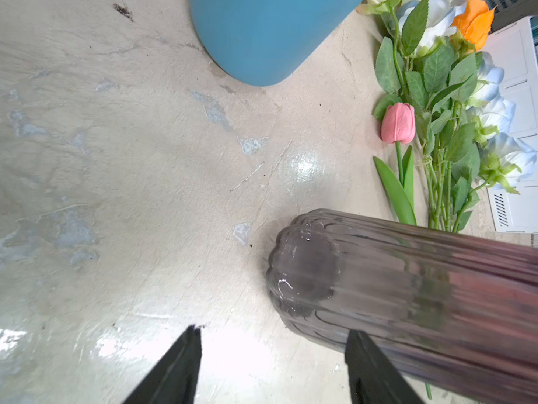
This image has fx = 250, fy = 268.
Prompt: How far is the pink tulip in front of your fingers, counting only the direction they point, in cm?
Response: around 22.5 cm

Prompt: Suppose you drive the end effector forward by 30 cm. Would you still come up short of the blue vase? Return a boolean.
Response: false

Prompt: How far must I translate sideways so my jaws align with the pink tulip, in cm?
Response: right by 13.9 cm

